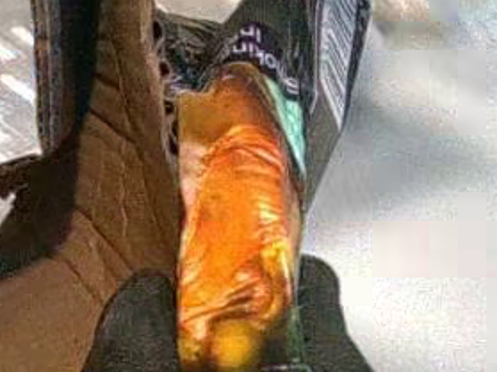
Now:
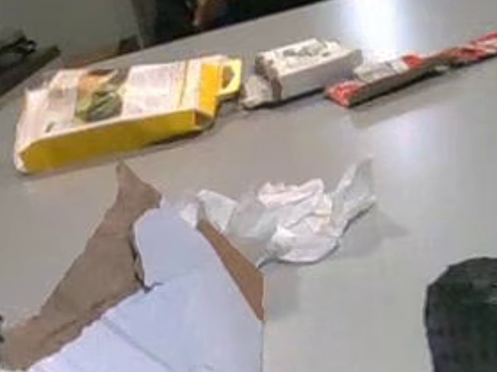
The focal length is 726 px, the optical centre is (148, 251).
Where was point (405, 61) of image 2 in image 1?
out of view
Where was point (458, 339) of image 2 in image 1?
on the gripper
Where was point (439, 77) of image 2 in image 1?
out of view
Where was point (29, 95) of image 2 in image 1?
out of view
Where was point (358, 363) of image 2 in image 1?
out of view
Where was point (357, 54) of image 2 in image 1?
out of view
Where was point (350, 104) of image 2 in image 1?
out of view
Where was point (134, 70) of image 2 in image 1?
out of view
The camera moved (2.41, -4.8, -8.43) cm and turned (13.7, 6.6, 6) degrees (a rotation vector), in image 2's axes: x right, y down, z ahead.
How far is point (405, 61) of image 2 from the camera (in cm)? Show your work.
Match in image 1: out of view, so can't triangulate
Depth by eye ≈ 58.6 cm
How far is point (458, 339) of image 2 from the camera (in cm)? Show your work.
Match in image 1: it moves with the camera, so can't triangulate
Depth by eye ≈ 9.1 cm
